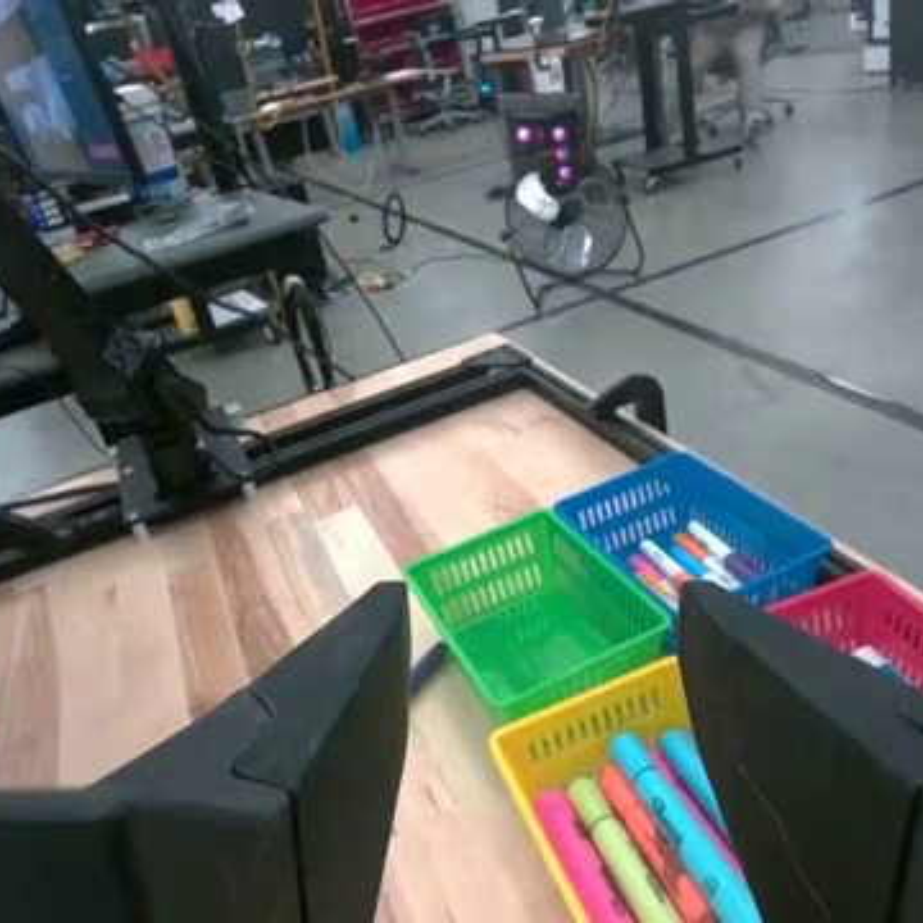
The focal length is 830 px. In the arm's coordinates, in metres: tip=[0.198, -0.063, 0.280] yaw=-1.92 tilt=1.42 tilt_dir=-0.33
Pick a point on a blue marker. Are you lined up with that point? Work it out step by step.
Blue marker: at (721, 883)
Spot straight below the gripper: below the image
Offset right in the image ≈ 0.059 m
Offset up in the image ≈ 0.132 m
Image right, in the arm's axes = (cos(yaw), sin(yaw)) = (cos(-1.92), sin(-1.92)) = (-0.342, -0.940)
Image up, in the arm's axes = (-sin(yaw), cos(yaw)) = (0.940, -0.342)
Move = offset right × image right + offset up × image up = 0.059 × (-0.342, -0.940) + 0.132 × (0.940, -0.342) = (0.104, -0.101) m
Goal = tip + move = (0.198, -0.063) + (0.104, -0.101) = (0.302, -0.164) m
Distance to move = √(0.104² + (-0.101)²) = 0.145 m
Lined up (within 0.02 m)? 0.145 ≥ 0.02, so no
